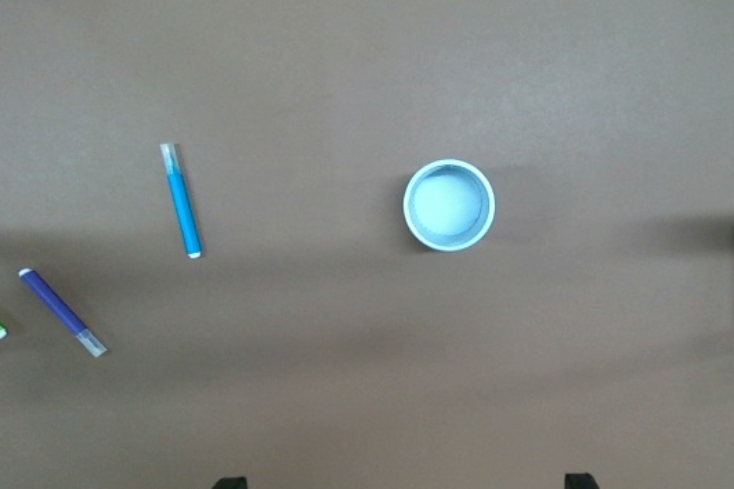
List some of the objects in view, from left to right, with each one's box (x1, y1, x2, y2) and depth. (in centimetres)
purple marker: [19, 268, 106, 358], 63.5 cm
blue marker: [160, 144, 202, 258], 61.2 cm
light blue round bowl: [404, 159, 495, 251], 61.5 cm

